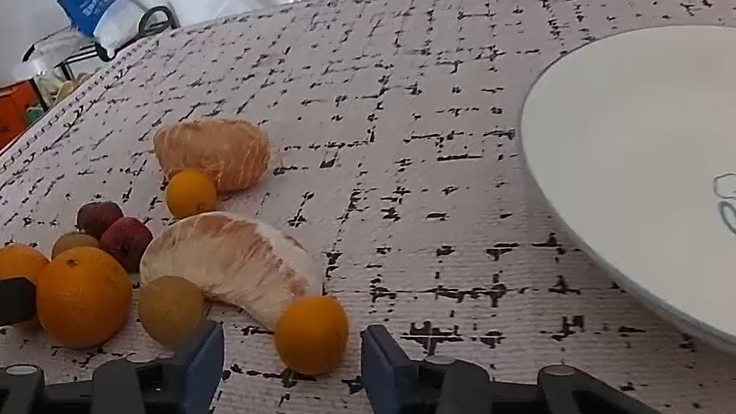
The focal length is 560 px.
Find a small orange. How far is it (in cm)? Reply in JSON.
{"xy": [313, 326], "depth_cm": 17.0}
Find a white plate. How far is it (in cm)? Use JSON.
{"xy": [701, 159], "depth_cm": 18.8}
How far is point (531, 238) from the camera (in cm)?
19.4
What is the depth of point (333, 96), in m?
0.32
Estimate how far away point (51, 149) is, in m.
0.40
